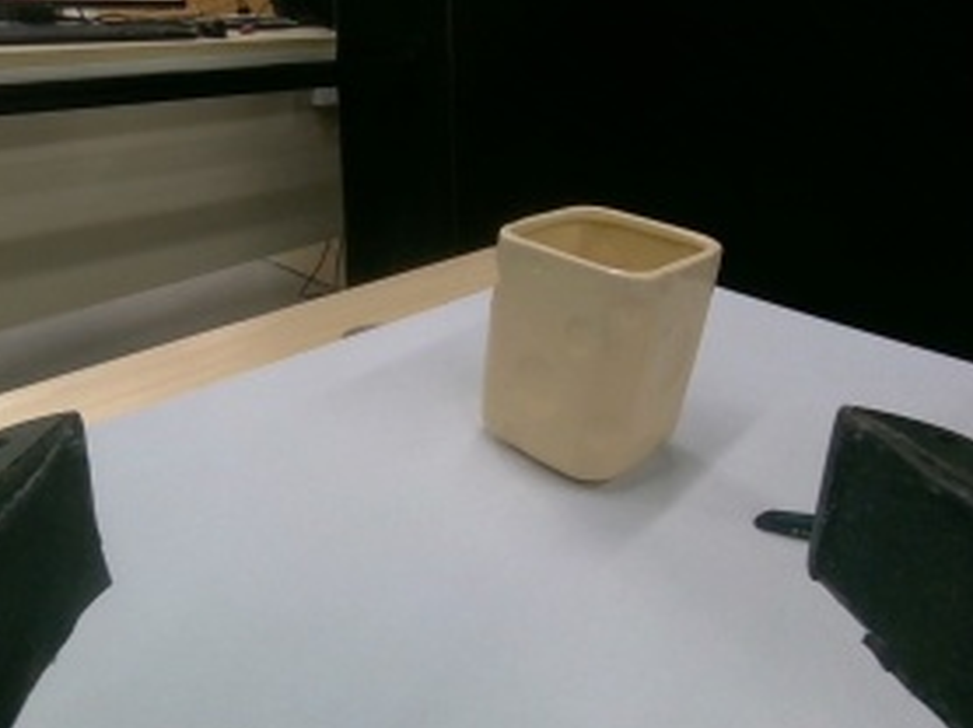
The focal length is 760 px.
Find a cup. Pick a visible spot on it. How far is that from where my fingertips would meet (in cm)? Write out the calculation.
Where the fingertips would meet: pixel (443, 439), depth ~ 11.4 cm
Cup: pixel (607, 274), depth ~ 30.8 cm
Ahead = object depth - fingertip depth = 30.8 - 11.4 = 19.4 cm
Right of the fingertips ~ 8.3 cm
Down from the fingertips ~ -5.4 cm
Total distance = sqrt(ahead**2 + right**2 + down**2) = sqrt(19.4**2 + 8.3**2 + (-5.4)**2) = 21.8 cm
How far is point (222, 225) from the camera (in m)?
1.707
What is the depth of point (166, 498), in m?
0.342
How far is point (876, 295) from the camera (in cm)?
80.7
